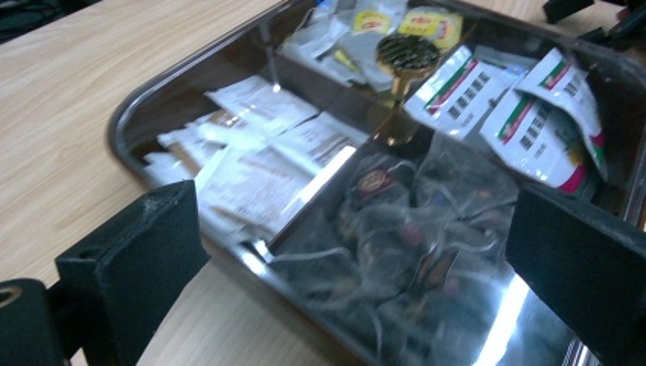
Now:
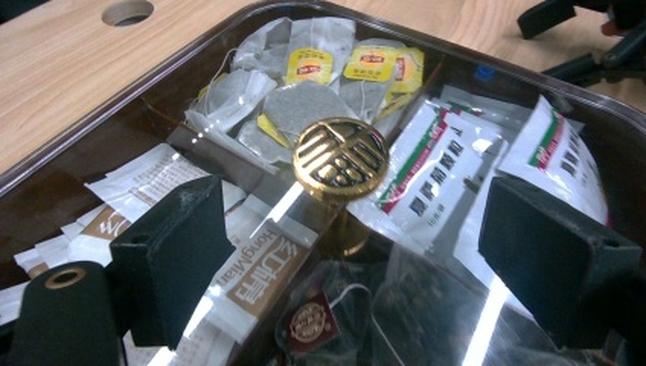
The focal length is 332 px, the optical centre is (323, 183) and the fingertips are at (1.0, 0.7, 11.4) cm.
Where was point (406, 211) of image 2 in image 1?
[444, 115]
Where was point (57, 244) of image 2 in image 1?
[185, 131]
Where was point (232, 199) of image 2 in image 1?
[309, 113]
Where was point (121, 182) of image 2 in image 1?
[229, 95]
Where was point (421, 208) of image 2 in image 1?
[455, 114]
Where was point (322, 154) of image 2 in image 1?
[396, 52]
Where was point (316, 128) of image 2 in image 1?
[390, 39]
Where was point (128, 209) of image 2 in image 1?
[236, 112]
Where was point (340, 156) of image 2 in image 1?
[407, 54]
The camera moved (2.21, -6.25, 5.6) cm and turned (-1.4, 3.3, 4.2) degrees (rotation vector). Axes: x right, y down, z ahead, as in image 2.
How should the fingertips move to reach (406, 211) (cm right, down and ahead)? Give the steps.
In image 1: (444, 115)
Lens distortion: small
Without the rotation = (444, 115) rotated by (1.4, -3.3, -4.2) degrees = (418, 100)
Parallax in y = 100 - 211 = -111 px
Pixels from centre = 100 - 183 = -83 px
Depth = (focal length * move down - pixels from centre * move ahead) / parallax = (332 * (-6.25) - (-83) * 5.6) / (-111) = (-2075 - (-464.8)) / (-111) = -1610.2 / (-111) = 14.5 cm
Right of the camera = (x - centre x) * depth / focal length = (406 - 323) * 14.5 / 332 = 3.6 cm
Down from the camera = (y - centre y) * depth / focal length = (211 - 183) * 14.5 / 332 = 1.2 cm
Offset = (right, down, depth) - fingertips = (3.6, 1.2, 14.5) - (1.0, 0.7, 11.4) = (2.6, 0.5, 3.1) cm
Would the fingertips close on that exact spot? no
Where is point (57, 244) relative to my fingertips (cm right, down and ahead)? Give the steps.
In image 1: (185, 131)
Lens distortion: small
Without the rotation = (185, 131) rotated by (1.4, -3.3, -4.2) degrees = (158, 132)
Parallax in y = 132 - 244 = -112 px
Pixels from centre = 132 - 183 = -51 px
Depth = (focal length * move down - pixels from centre * move ahead) / parallax = (332 * (-6.25) - (-51) * 5.6) / (-112) = (-2075 - (-285.6)) / (-112) = -1789.4 / (-112) = 16.0 cm
Right of the camera ≈ -13.0 cm
Down from the camera ≈ 3.0 cm
Offset = (right, down, depth) - fingertips = (-13.0, 3.0, 16.0) - (1.0, 0.7, 11.4) = (-14.0, 2.3, 4.6) cm
Would the fingertips close on that exact spot? no
